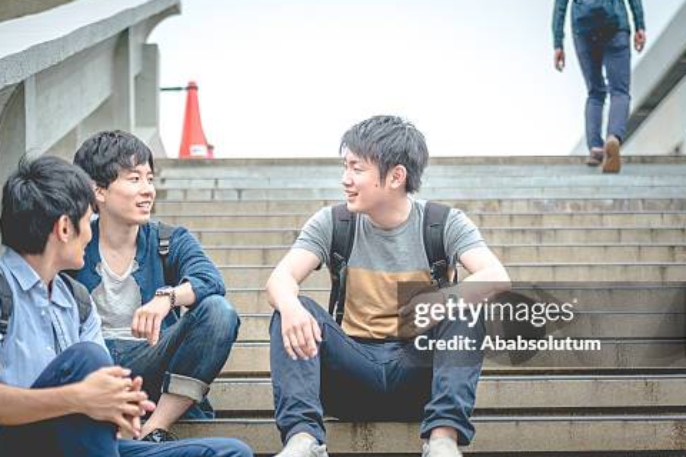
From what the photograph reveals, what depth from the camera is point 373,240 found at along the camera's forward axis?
13.4ft

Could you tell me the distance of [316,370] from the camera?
374 cm

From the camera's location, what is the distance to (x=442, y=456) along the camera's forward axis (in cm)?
356

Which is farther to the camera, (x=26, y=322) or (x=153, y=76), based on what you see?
(x=153, y=76)

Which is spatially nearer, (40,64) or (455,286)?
(455,286)

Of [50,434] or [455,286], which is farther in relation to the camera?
[455,286]

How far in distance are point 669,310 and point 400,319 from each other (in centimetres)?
152

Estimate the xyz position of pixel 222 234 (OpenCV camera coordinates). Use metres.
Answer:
(-0.61, 0.03, 6.33)

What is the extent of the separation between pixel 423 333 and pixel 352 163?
0.61 meters

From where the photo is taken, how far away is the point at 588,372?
4507mm

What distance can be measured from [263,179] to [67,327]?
514 cm

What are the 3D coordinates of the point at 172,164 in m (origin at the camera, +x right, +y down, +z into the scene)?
(-1.16, -0.43, 8.53)

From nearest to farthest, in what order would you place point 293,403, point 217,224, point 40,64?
point 293,403 < point 40,64 < point 217,224

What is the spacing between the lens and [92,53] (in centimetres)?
705

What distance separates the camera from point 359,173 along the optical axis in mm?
4013

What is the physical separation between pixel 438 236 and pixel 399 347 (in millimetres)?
377

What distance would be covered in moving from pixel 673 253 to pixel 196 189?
291 centimetres

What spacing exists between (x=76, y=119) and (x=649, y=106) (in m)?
15.1

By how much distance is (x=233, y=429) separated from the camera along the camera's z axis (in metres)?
3.97

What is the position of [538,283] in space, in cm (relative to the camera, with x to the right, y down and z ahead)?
(82, 23, 527)

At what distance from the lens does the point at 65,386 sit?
112 inches

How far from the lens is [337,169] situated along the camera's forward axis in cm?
861

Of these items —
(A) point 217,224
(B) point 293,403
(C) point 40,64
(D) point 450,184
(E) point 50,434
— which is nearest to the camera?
(E) point 50,434
